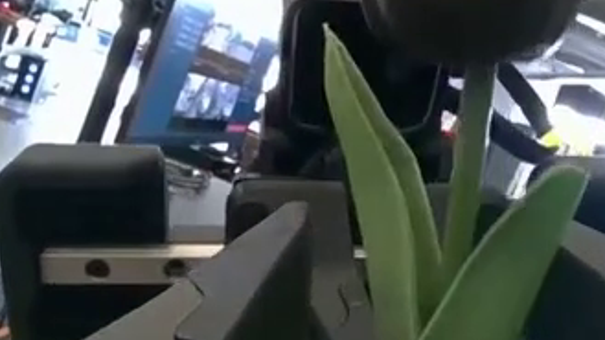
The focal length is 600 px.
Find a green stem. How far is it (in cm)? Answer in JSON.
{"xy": [473, 113], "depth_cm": 8.4}
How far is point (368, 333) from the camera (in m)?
0.12
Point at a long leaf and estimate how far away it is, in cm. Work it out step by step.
Position in the image: (479, 322)
Endpoints: (446, 295), (523, 326)
Size in pixels = √((523 − 446)² + (326 − 295)²) = 83 px
Physical size ≈ 1.2 cm
Distance from the camera = focal length × physical size / size in pixels = 600 × 1.2 / 83 = 8.7 cm
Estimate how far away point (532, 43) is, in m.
0.07
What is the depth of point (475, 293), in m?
0.08
